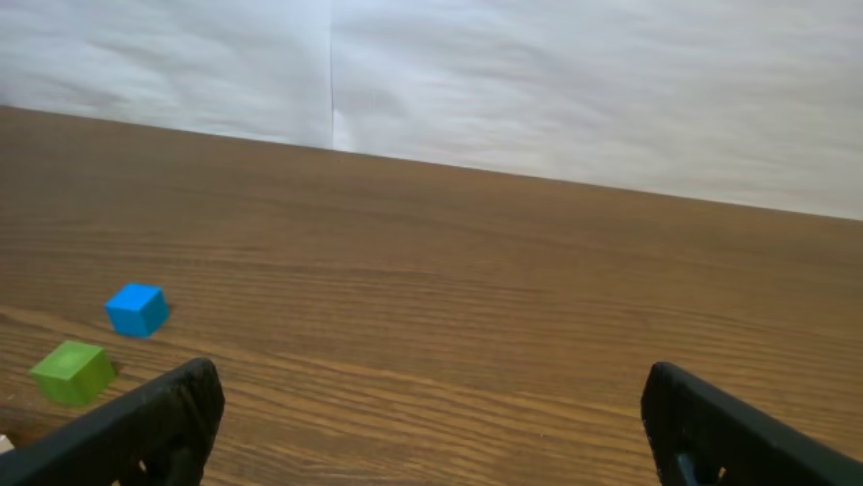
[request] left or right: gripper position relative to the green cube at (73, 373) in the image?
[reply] right
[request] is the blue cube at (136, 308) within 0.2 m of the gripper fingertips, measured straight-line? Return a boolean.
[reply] false
